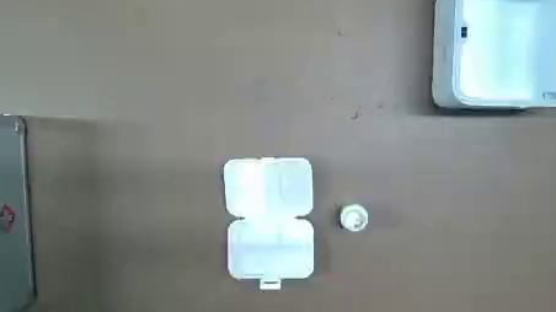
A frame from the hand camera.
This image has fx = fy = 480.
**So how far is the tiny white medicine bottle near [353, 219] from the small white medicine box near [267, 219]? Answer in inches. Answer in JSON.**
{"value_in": 4}

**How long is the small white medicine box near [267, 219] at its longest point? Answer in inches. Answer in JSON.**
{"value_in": 6}

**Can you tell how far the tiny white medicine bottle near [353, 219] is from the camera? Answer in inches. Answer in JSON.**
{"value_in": 23}

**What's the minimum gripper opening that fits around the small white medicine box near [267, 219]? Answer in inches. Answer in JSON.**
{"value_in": 4}

